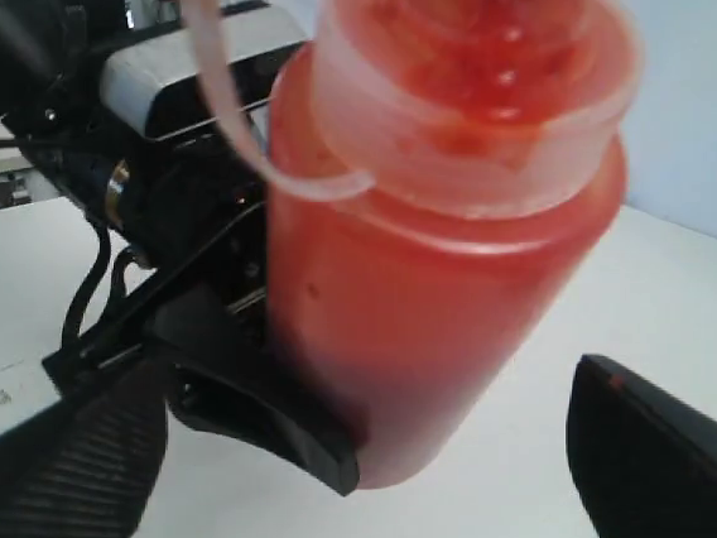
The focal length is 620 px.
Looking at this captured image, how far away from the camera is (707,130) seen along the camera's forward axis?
0.59 metres

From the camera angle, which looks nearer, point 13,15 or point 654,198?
point 13,15

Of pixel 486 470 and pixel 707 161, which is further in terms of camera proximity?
pixel 707 161

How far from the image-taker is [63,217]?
2.503 feet

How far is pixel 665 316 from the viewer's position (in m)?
0.50

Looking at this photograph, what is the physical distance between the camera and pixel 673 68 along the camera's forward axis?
601 mm

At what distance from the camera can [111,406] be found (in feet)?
0.32

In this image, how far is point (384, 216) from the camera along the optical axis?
0.311ft

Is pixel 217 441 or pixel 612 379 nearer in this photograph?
pixel 612 379

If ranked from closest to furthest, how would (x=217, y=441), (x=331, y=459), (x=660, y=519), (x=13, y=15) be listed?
(x=660, y=519)
(x=331, y=459)
(x=13, y=15)
(x=217, y=441)

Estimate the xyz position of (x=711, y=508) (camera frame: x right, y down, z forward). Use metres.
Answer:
(0.043, 0.029, 0.077)

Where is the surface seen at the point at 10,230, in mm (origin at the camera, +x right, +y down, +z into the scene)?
(-409, -45, 737)

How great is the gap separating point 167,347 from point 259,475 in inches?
9.69

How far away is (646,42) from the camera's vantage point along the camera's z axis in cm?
61.7

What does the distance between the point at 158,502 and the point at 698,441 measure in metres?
0.34

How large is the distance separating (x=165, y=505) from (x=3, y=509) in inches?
12.62

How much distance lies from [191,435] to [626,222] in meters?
0.49

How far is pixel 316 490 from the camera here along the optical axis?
1.198ft

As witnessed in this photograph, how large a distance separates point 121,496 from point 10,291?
0.58 m

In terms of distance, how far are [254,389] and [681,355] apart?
401 millimetres

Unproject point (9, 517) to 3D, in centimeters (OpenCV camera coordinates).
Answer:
(-4.0, 2.8, 7.2)

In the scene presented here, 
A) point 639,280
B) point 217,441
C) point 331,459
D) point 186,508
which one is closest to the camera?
point 331,459

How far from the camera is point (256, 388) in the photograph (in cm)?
15.1
